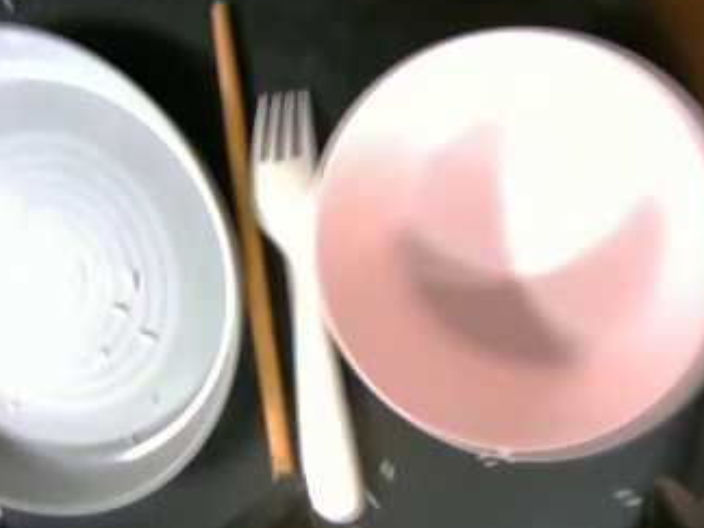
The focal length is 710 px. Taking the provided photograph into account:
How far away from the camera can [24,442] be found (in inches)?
12.65

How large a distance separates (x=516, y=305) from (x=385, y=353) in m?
0.05

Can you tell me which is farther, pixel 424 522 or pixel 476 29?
pixel 424 522

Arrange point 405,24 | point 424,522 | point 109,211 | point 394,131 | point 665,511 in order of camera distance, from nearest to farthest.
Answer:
point 665,511, point 394,131, point 405,24, point 424,522, point 109,211

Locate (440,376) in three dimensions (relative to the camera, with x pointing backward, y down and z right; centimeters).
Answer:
(-21.6, 3.5, 2.7)

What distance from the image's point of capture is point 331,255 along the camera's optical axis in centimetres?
21.4

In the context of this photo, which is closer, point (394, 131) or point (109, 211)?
point (394, 131)

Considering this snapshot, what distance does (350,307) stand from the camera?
0.712 feet

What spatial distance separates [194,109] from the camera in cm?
26.5

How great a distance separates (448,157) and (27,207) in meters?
0.17

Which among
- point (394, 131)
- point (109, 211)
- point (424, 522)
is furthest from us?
point (109, 211)

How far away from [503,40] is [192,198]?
135mm

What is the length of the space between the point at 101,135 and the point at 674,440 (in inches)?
9.08

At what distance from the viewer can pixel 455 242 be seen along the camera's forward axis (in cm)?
22.8

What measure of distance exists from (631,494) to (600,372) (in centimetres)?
5.8

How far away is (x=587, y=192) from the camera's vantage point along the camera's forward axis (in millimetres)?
214

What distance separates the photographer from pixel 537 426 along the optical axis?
0.20 metres

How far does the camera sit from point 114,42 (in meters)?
0.27

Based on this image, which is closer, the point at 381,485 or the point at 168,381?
the point at 381,485

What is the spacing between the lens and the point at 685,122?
177 millimetres

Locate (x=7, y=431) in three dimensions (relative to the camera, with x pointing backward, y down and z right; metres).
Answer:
(-0.324, 0.070, -0.141)

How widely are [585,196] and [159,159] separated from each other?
0.15 meters

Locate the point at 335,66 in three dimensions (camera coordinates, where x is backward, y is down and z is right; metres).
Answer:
(-0.243, -0.067, -0.005)
